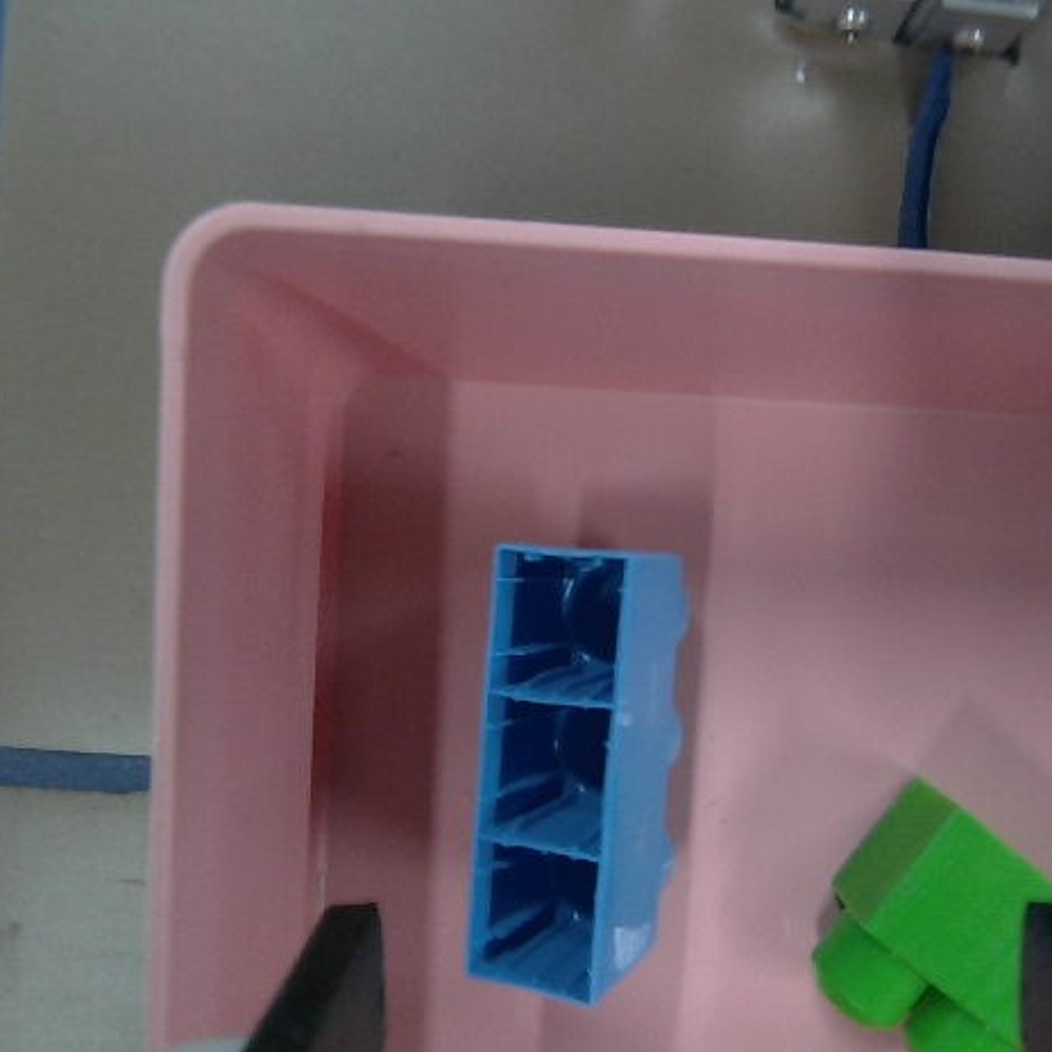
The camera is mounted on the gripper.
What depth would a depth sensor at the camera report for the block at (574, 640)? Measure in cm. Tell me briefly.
26.3 centimeters from the camera.
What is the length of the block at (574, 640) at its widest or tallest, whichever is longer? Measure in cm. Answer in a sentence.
That's around 10.0 centimeters.
